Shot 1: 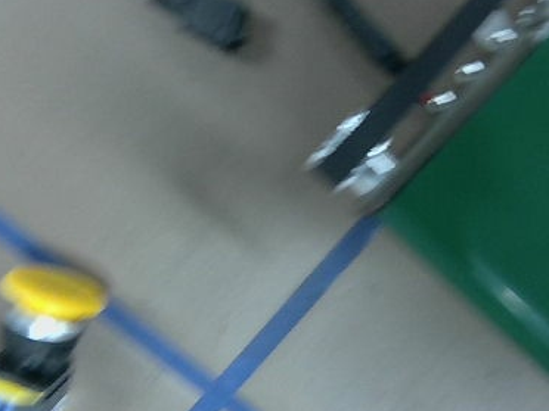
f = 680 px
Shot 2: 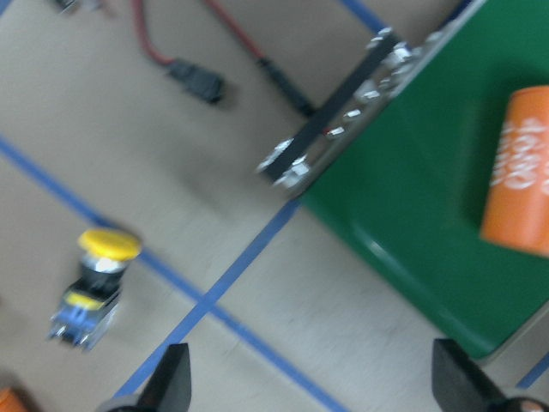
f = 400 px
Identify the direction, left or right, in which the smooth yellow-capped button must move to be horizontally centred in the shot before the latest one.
right
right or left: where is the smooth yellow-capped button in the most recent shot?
left
